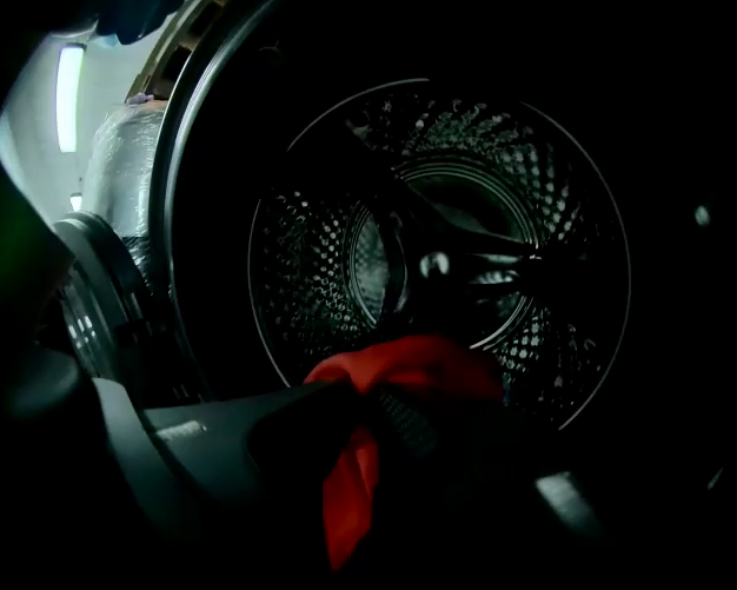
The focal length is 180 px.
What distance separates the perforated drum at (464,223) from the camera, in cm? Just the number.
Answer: 35.7
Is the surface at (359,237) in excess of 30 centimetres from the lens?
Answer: Yes
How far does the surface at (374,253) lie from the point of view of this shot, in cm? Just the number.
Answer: 49.0
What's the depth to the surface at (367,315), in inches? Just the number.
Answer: 21.1
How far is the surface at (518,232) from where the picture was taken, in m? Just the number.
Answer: 0.306
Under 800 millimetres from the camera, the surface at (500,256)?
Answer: Yes
